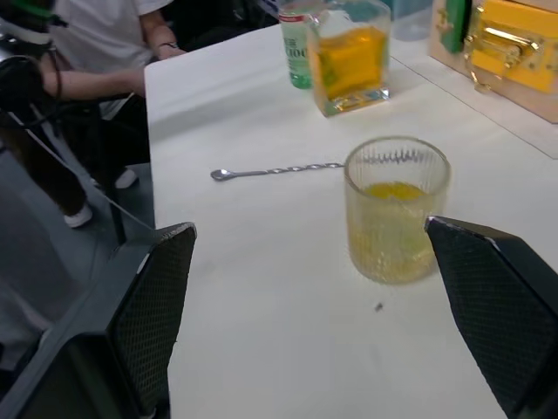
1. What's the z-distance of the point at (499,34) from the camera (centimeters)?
37.5 cm
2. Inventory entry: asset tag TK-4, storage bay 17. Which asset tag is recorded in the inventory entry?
TK-4
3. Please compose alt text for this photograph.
A robotic gripper faces a white table set with beverages and a twisted metal stirrer.
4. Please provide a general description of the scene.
The view looks past two dark, textured gripper fingers toward a white tabletop holding a ribbed glass of pale yellow liquid, a metal stirring spoon with a twisted handle, and a clear container of orange liquid. A green and white container and a light-coloured case with green and yellow parts and metal latches stand farther back. At the upper left, part of a person in a light top is visible beside the table.
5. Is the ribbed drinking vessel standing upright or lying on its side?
The ribbed drinking vessel is standing upright.
